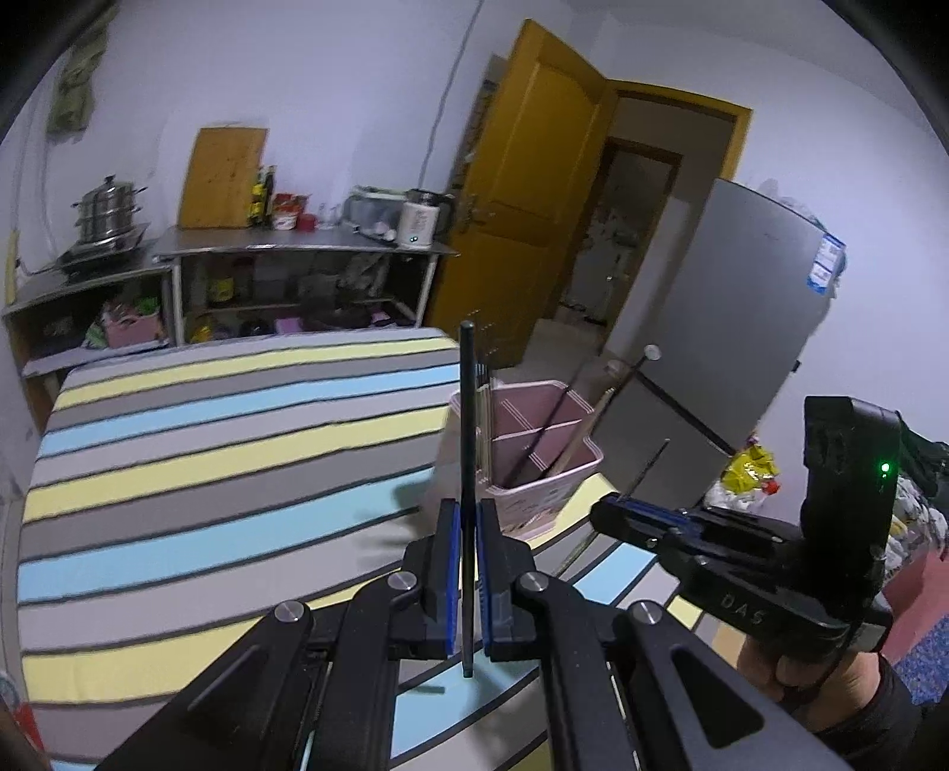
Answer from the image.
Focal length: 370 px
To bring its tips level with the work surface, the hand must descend twenty-one centimetres.
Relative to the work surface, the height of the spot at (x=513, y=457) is ten centimetres.
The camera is thirty-one centimetres above the work surface.
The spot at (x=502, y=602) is twenty-four centimetres above the work surface.
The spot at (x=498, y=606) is twenty-four centimetres above the work surface.
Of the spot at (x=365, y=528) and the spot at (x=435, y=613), the spot at (x=435, y=613) is higher.
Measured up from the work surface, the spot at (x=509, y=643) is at twenty-four centimetres.
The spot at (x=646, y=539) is twenty centimetres above the work surface.
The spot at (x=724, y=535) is twenty centimetres above the work surface.
